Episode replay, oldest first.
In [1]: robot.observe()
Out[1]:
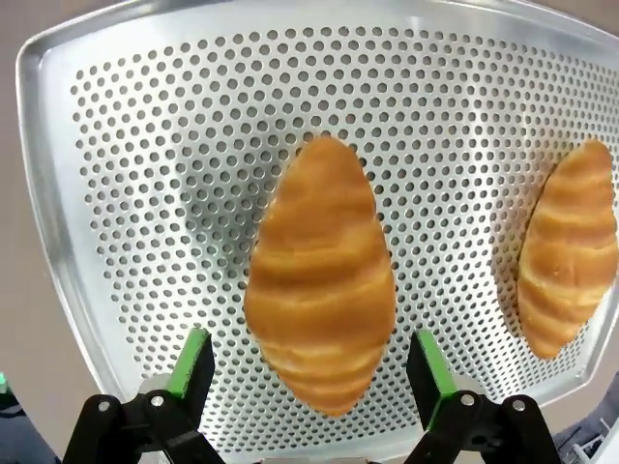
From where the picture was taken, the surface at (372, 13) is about 140 millimeters away.
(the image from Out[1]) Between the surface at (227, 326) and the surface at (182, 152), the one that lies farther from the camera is the surface at (227, 326).
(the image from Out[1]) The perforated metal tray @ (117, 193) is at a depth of 156 millimeters.
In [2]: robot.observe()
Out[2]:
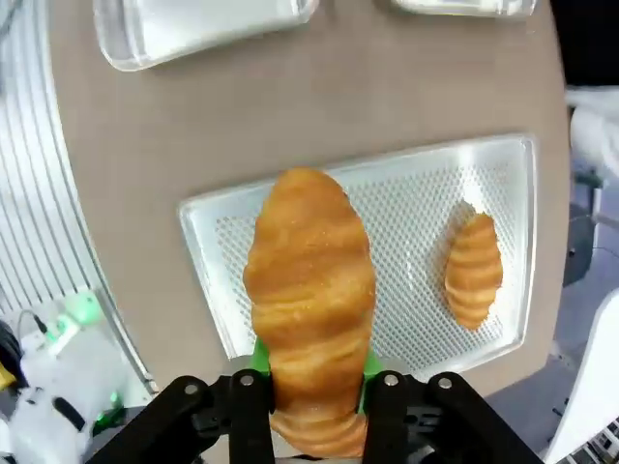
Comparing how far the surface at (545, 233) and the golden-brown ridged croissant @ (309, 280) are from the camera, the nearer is the golden-brown ridged croissant @ (309, 280).
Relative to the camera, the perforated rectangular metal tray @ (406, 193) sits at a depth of 359 millimeters.
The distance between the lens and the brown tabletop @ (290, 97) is 315 millimeters.
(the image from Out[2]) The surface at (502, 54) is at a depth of 323 millimeters.
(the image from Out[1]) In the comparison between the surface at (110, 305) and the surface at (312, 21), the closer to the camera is the surface at (312, 21).
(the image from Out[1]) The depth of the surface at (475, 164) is 170 millimeters.
